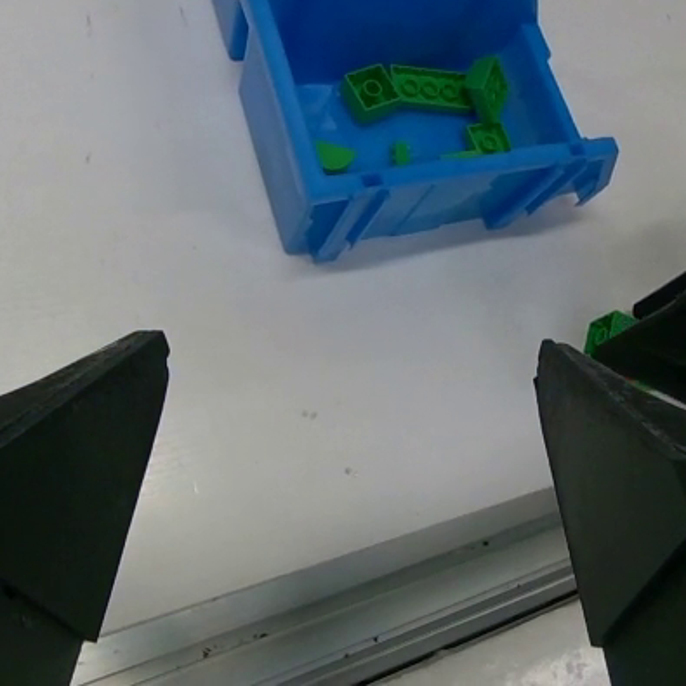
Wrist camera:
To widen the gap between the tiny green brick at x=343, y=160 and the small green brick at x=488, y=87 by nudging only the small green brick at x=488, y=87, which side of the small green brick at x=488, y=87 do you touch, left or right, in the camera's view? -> left
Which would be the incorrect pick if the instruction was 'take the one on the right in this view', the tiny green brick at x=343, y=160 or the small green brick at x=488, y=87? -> the tiny green brick
